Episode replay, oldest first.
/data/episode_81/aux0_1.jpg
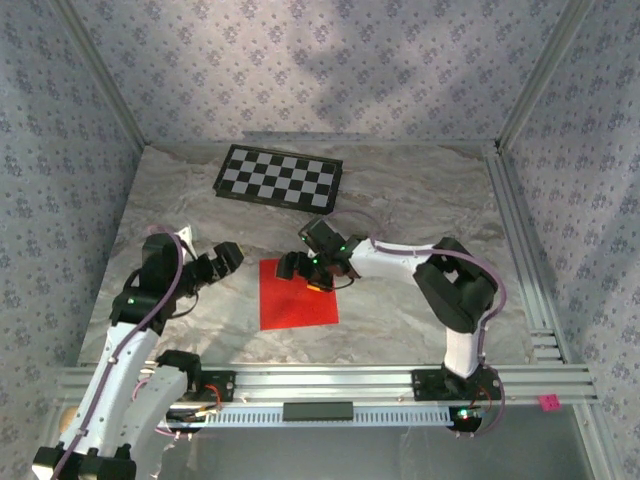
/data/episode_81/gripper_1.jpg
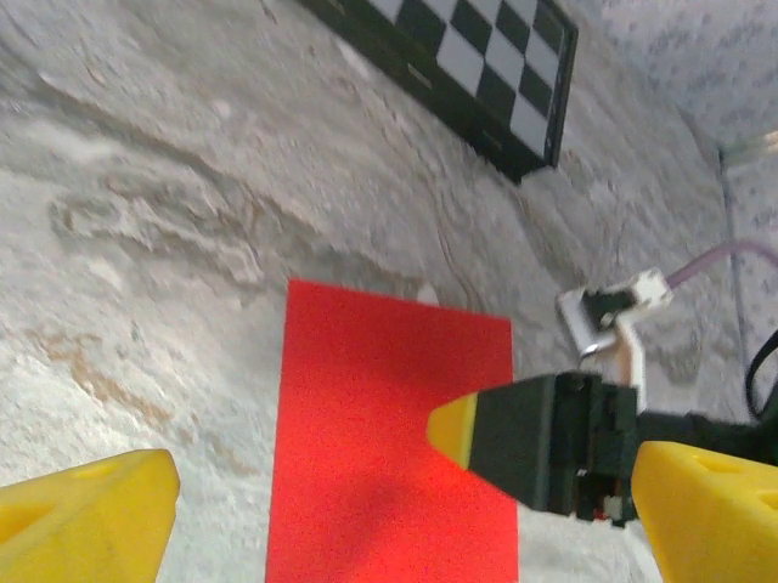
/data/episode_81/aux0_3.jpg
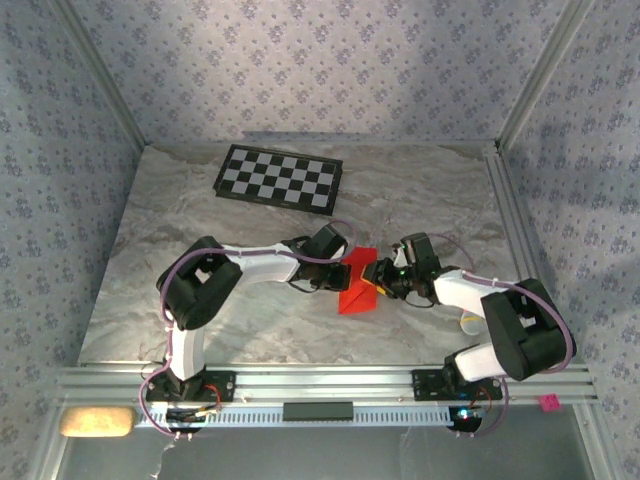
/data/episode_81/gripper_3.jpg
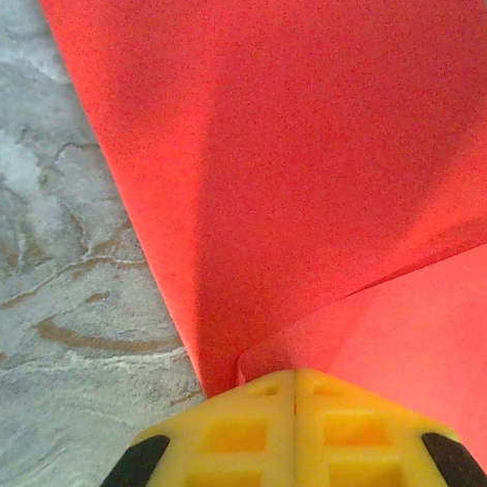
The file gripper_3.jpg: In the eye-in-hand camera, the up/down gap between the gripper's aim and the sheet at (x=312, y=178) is five centimetres up.
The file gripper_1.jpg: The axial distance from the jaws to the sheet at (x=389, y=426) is seventeen centimetres.
